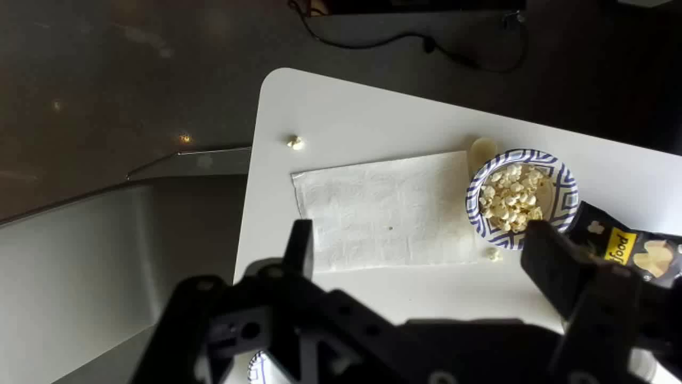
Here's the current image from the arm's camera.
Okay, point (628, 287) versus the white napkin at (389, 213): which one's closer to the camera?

point (628, 287)

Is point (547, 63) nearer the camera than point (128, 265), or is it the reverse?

point (128, 265)

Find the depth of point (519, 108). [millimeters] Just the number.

1280

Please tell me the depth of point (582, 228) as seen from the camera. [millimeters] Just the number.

548

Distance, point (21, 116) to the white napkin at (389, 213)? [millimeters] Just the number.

1806

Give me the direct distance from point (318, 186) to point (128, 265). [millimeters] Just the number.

705

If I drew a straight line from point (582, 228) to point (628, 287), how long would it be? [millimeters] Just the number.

509

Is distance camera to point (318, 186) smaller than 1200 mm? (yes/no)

Yes

